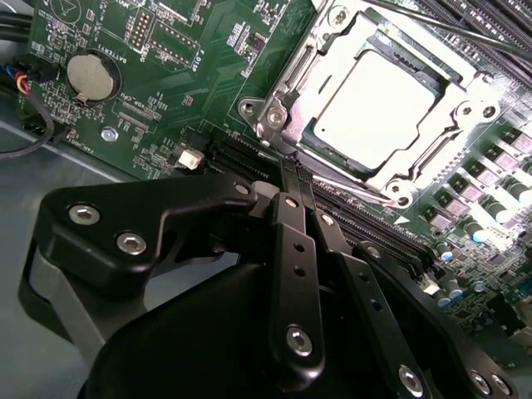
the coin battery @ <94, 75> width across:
0.9 inches.
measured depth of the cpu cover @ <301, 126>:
5.8 inches.
